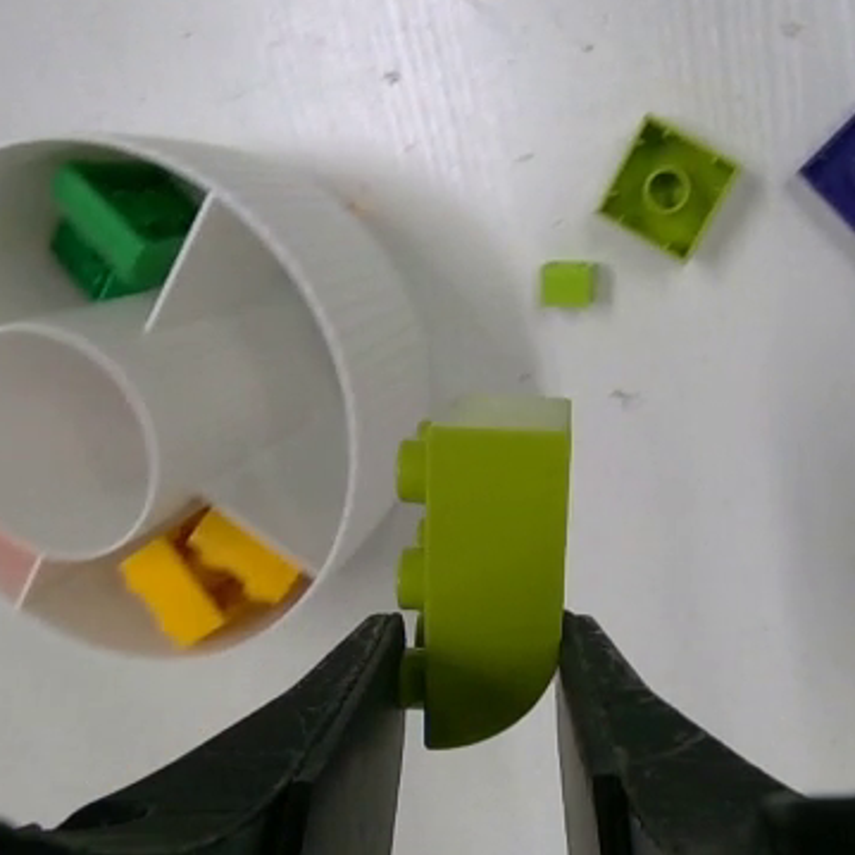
1. Exceeds 7 centimetres in width: the tiny green lego at 668,189? Reply YES or NO.
NO.
2. What is the depth value of the small green brick at 568,284? Use a full sentence.
The small green brick at 568,284 has a depth from the camera of 29.3 centimetres.
